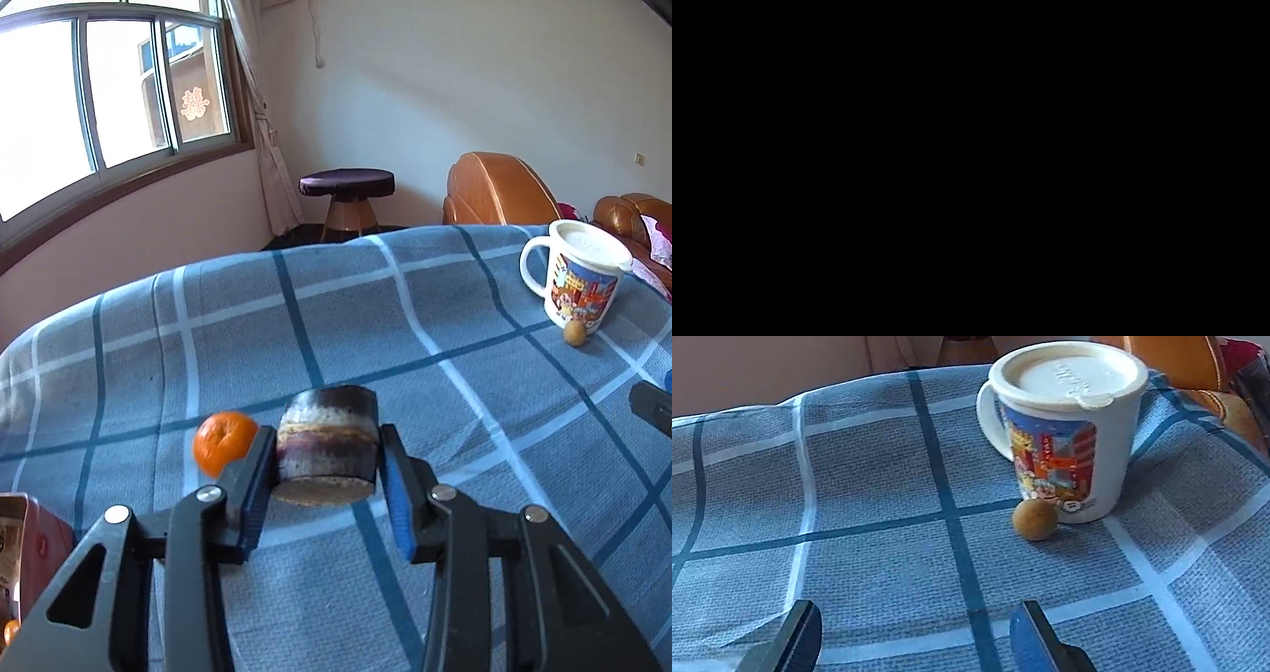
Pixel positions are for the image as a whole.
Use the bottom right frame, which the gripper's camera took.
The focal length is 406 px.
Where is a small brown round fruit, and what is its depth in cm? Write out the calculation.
Location: (1034, 520)
Edges: (1011, 520), (1058, 520)
Apparent size = 1058 - 1011 = 47 px
Physical size ≈ 2.9 cm
Distance from the camera = focal length * physical size / apparent size = 406 * 2.9 / 47 = 25.1 cm
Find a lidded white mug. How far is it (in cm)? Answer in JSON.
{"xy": [1067, 429], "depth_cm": 20.4}
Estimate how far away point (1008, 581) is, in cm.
22.5
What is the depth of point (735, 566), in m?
0.262
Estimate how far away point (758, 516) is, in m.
0.308
